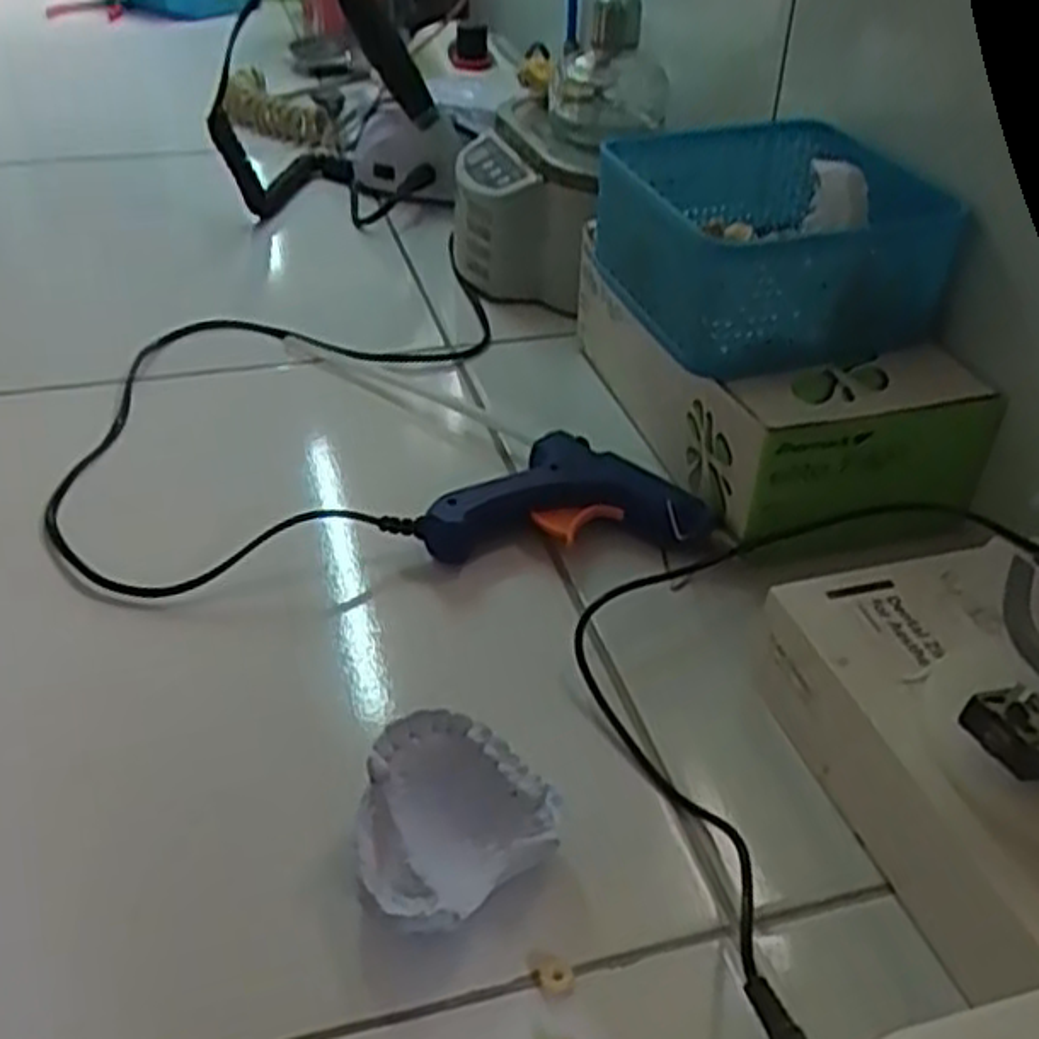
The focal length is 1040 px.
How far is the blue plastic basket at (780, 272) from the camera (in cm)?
49.3
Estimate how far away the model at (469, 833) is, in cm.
33.1
